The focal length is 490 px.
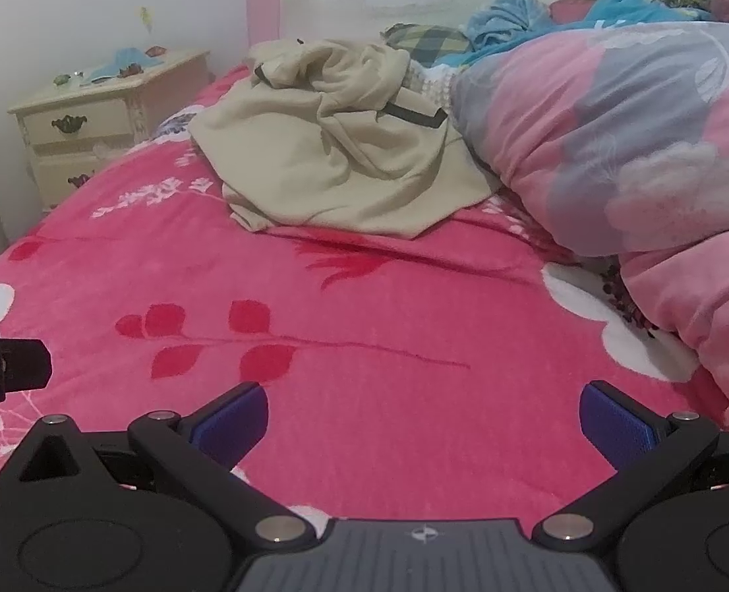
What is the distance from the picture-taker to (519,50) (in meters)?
0.48

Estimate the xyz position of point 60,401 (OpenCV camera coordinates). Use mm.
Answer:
(-279, 100, 377)

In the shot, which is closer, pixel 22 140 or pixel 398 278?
pixel 398 278

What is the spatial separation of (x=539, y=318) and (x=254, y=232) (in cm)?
34.1

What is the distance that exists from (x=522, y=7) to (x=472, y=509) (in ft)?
3.63

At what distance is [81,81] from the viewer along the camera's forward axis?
1189 mm

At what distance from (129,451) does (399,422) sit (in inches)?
11.19

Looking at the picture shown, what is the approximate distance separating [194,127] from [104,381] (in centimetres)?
48.5

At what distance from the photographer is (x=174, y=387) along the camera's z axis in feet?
1.29

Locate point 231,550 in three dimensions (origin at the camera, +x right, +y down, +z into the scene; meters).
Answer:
(-0.018, 0.033, 0.056)

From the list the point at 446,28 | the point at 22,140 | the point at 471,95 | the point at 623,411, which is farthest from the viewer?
the point at 22,140

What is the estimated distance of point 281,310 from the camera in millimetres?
463

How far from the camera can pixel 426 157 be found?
583mm

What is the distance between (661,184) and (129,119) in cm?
125.0

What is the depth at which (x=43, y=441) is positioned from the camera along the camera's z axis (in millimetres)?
76

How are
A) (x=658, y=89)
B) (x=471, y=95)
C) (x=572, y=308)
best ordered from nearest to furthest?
(x=658, y=89), (x=572, y=308), (x=471, y=95)

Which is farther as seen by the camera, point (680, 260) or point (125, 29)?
point (125, 29)

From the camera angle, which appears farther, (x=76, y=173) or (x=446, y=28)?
(x=76, y=173)

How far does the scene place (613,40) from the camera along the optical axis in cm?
35.5

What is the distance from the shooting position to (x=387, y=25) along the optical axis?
1.15 metres

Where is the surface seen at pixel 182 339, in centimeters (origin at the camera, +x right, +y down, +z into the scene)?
(-17.2, 4.2, 44.1)

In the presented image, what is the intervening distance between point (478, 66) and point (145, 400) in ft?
1.76

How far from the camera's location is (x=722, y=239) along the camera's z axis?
0.26 meters
